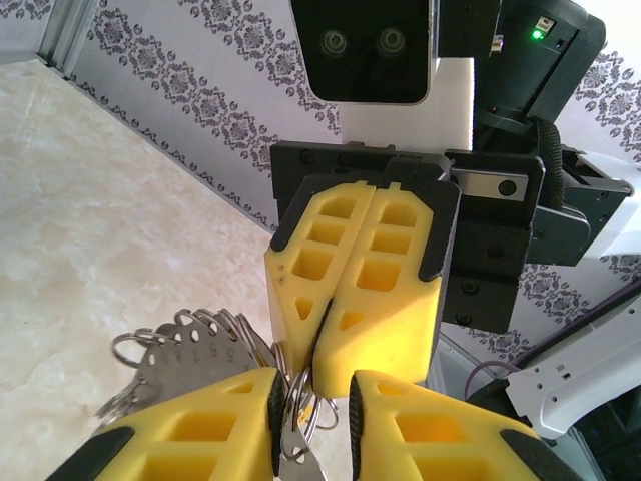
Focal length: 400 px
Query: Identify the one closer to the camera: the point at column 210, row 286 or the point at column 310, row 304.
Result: the point at column 310, row 304
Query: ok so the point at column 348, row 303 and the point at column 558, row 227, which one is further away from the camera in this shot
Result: the point at column 558, row 227
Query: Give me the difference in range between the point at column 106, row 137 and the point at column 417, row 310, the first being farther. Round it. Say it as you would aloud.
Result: forty-four centimetres
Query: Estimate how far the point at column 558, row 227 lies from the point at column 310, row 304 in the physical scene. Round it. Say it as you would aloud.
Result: sixteen centimetres
